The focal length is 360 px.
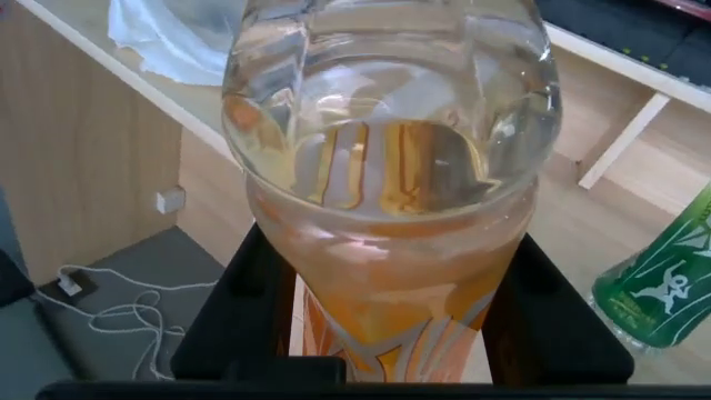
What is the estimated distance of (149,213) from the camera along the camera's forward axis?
1.280 metres

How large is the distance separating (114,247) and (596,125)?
140.5 centimetres

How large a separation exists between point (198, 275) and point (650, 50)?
1.329 m

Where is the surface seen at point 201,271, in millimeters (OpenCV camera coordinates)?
(-534, 254, 1303)

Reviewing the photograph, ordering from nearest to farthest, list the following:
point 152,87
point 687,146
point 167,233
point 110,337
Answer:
point 152,87 < point 687,146 < point 110,337 < point 167,233

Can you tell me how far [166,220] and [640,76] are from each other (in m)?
1.409

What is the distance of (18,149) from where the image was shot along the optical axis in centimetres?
87.0

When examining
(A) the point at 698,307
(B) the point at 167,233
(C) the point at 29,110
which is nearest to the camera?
(A) the point at 698,307

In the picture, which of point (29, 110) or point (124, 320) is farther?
point (124, 320)

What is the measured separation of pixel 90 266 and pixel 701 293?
4.885ft

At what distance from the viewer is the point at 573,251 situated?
39.5 centimetres

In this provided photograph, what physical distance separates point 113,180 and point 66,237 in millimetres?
218

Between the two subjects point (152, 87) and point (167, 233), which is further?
point (167, 233)

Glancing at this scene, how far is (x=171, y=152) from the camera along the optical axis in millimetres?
1209

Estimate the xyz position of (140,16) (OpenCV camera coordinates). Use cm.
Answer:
(-23.8, -20.9, 41.0)

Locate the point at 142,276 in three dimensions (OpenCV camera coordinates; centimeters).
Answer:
(-71.2, 25.8, 124.5)

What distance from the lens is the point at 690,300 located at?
0.253 m

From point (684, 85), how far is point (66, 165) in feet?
4.225

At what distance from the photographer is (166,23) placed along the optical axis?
1.394ft

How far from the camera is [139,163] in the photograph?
3.726 feet

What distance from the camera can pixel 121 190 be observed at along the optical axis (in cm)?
114.0

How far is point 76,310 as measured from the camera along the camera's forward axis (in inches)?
44.09

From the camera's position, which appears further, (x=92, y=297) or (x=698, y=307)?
(x=92, y=297)
